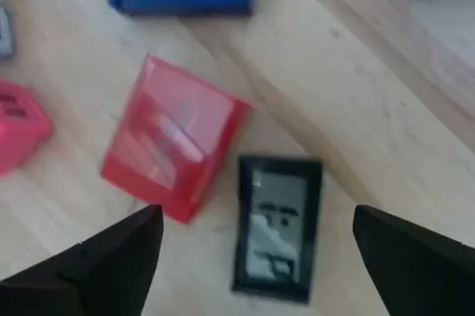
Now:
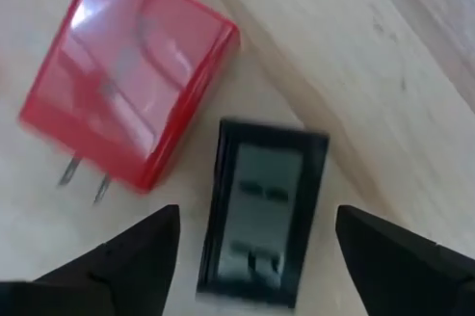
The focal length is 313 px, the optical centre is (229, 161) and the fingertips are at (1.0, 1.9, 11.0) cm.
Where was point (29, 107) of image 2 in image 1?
[108, 166]
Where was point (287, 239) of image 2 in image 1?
[300, 245]
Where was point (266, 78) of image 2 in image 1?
[273, 122]
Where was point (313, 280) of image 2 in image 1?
[324, 277]
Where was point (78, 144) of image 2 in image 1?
[142, 192]
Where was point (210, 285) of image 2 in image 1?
[241, 284]
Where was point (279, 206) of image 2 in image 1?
[291, 220]
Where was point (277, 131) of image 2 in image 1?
[284, 161]
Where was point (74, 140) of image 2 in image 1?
[139, 189]
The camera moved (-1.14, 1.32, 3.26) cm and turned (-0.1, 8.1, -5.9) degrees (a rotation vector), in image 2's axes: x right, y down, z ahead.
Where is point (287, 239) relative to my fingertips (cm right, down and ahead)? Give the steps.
Match in image 1: (300, 245)
Lens distortion: small
Corrected for the turn = (300, 245) rotated by (0.1, -8.1, 5.9) degrees = (246, 247)
Shift in x = 246 - 287 = -41 px
Pixels from centre = 246 - 229 = 17 px
Depth = (focal length * move right - pixels from centre * move ahead) / shift = (313 * (-1.14) - 17 * 3.26) / (-41) = (-356.82 - 55.42) / (-41) = -412.24 / (-41) = 10.1 cm
Right of the camera = (x - centre x) * depth / focal length = (287 - 229) * 10.1 / 313 = 1.9 cm
Down from the camera = (y - centre y) * depth / focal length = (239 - 161) * 10.1 / 313 = 2.5 cm
From the fingertips = (right, down, depth) - fingertips = (1.9, 2.5, 10.1) - (1.0, 1.9, 11.0) = (0.9, 0.6, -0.9) cm
If I closed now, would that point be between the fingertips? yes
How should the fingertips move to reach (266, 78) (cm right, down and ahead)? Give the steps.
Match in image 1: (273, 122)
Lens distortion: small
Corrected for the turn = (273, 122) rotated by (0.1, -8.1, 5.9) degrees = (232, 124)
Shift in y = 124 - 78 = 46 px
Pixels from centre = 124 - 161 = -37 px
Depth = (focal length * move down - pixels from centre * move ahead) / shift = (313 * 1.32 - (-37) * 3.26) / 46 = (413.16 - (-120.62)) / 46 = 533.78 / 46 = 11.6 cm
Right of the camera = (x - centre x) * depth / focal length = (266 - 229) * 11.6 / 313 = 1.4 cm
Down from the camera = (y - centre y) * depth / focal length = (78 - 161) * 11.6 / 313 = -3.1 cm
From the fingertips = (right, down, depth) - fingertips = (1.4, -3.1, 11.6) - (1.0, 1.9, 11.0) = (0.4, -5.0, 0.6) cm
If I closed now, would that point be between the fingertips? no
